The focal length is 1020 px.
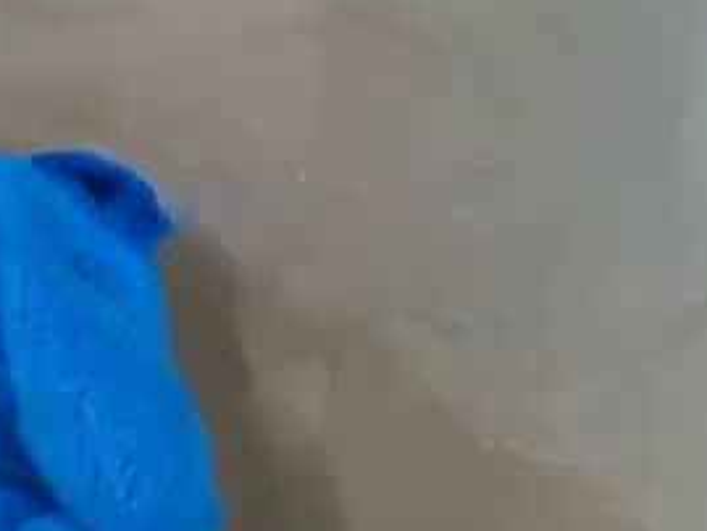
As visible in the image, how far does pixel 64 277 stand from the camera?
0.13m

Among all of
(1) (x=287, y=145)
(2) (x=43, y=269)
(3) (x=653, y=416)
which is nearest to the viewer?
(2) (x=43, y=269)

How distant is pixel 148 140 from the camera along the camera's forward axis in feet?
0.54

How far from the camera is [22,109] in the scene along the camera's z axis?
0.16 meters

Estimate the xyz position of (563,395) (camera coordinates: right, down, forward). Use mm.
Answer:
(36, 23, 187)

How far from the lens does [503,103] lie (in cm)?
17.7

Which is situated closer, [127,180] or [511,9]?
[127,180]

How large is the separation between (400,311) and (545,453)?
1.47 inches

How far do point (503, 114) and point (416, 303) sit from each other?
0.04m

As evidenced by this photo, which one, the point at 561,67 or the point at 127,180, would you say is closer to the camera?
the point at 127,180

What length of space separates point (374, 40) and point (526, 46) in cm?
2.6

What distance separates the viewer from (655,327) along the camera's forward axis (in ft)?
0.62

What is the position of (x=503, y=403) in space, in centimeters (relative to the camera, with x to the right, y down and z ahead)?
(2.6, 2.4, 18.5)

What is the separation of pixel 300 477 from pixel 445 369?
0.102 feet

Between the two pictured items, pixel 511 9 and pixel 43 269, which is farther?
pixel 511 9

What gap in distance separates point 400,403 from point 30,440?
7.4 centimetres

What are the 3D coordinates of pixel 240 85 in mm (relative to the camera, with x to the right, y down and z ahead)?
(-19, -30, 166)

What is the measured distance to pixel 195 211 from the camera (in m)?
0.17

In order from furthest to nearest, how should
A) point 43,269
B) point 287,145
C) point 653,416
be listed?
1. point 653,416
2. point 287,145
3. point 43,269

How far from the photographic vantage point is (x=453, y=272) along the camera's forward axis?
7.05 inches

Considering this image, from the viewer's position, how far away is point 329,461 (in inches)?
7.03

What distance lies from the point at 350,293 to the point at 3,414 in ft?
0.22

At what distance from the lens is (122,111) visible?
16.2cm
